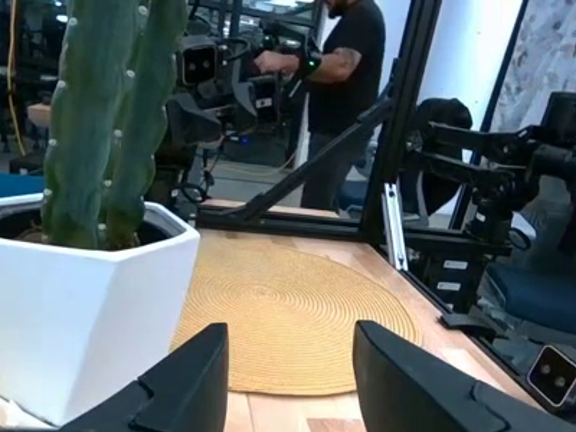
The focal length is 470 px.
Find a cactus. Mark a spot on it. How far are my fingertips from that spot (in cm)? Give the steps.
Where the fingertips would meet: pixel (295, 344), depth ≈ 11.0 cm
Cactus: pixel (115, 78), depth ≈ 25.1 cm
Forward = object depth − fingertip depth = 25.1 − 11.0 = 14.1 cm
Right of the fingertips ≈ -8.4 cm
Down from the fingertips ≈ -11.9 cm
Straight-line distance = √(forward² + right² + down²) = √(14.1² + (-8.4)² + (-11.9)²) = 20.3 cm
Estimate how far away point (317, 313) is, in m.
0.555
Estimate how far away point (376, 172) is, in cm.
79.1
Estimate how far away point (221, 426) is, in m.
0.097
